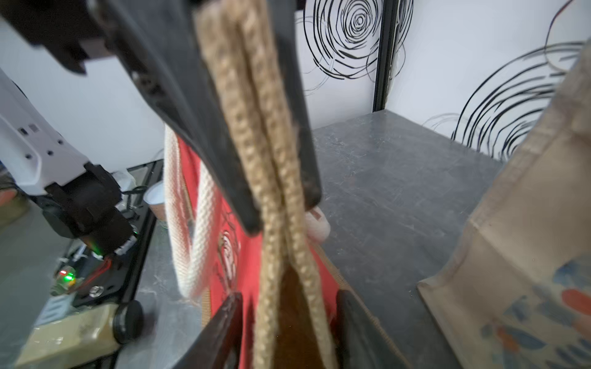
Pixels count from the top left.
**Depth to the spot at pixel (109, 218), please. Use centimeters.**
33.5 centimeters

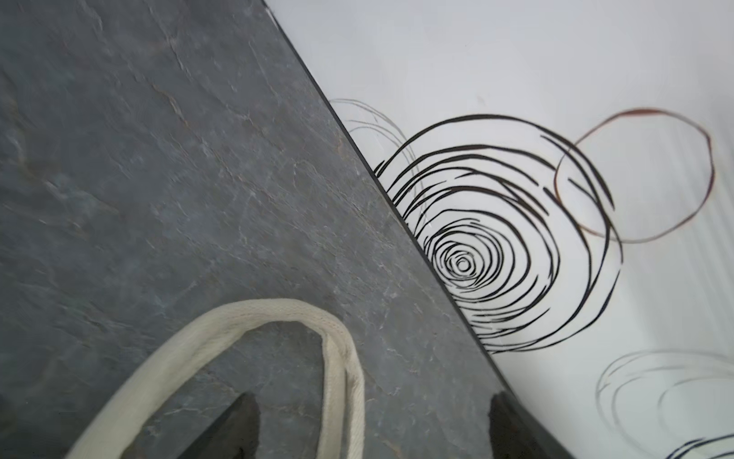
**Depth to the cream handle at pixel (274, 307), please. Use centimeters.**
21.1 centimeters

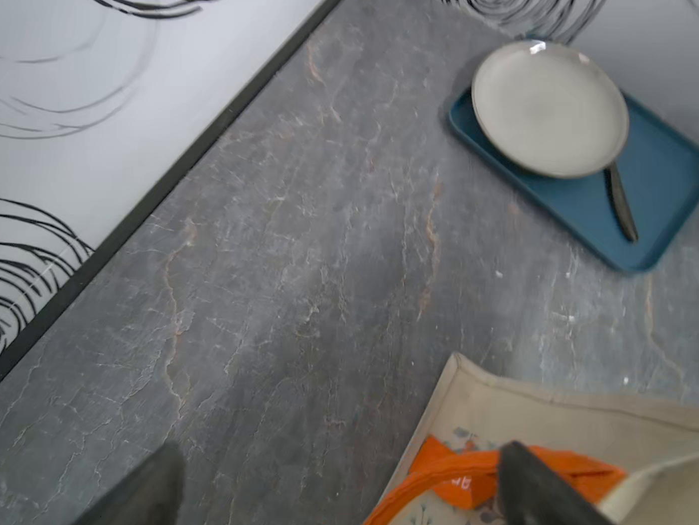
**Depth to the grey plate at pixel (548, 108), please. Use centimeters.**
46.2 centimeters

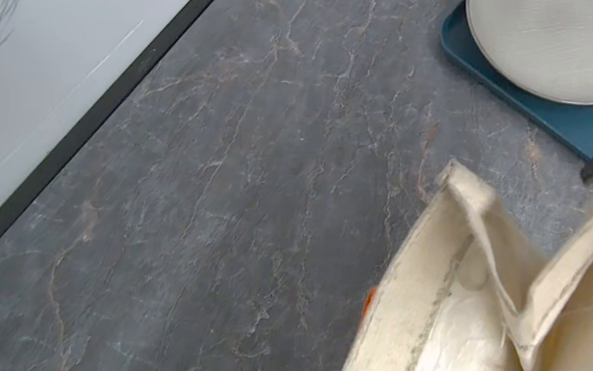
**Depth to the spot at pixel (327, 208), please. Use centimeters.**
41.0 centimeters

